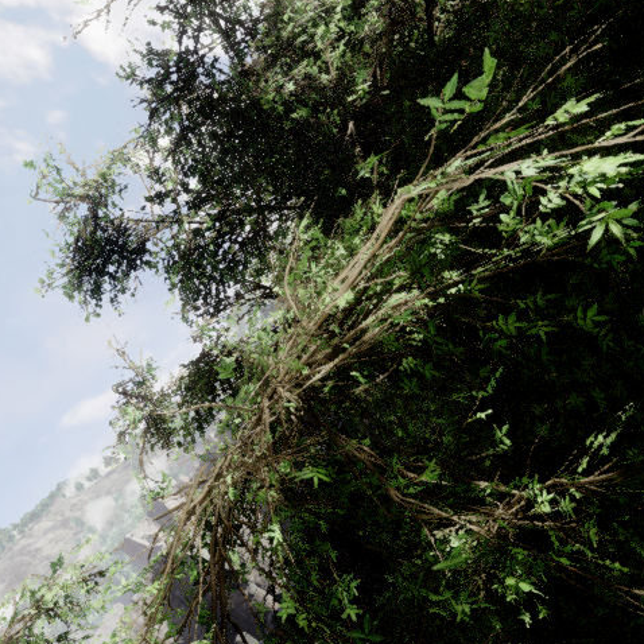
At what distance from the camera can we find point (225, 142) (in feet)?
13.8

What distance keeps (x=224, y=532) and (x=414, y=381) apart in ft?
3.12

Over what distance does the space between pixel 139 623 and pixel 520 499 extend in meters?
26.7

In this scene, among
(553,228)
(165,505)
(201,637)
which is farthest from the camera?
(165,505)

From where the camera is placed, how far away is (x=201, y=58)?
4.26m

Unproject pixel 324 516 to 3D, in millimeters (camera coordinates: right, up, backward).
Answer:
(4, -654, -1462)

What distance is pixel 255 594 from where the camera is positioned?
16.5m

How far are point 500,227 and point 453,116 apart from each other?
1.20 ft

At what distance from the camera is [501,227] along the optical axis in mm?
1369

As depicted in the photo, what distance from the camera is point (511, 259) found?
5377 millimetres

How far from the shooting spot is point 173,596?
23.7 metres

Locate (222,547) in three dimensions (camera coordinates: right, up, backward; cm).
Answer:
(-38, -87, -165)

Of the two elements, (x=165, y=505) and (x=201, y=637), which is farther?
(x=165, y=505)

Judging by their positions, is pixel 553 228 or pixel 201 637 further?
pixel 201 637

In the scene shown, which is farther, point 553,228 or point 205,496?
point 205,496

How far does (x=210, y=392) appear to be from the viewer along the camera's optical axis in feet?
20.4

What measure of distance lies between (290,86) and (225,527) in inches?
170

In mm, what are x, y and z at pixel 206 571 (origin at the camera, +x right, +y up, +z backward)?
(-445, -960, -1647)

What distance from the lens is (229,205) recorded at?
4.90 metres

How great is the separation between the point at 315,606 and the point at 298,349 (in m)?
0.81

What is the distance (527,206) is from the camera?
15.0 ft

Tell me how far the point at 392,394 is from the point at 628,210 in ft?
22.2

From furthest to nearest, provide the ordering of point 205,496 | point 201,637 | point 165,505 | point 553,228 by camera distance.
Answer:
1. point 165,505
2. point 201,637
3. point 205,496
4. point 553,228
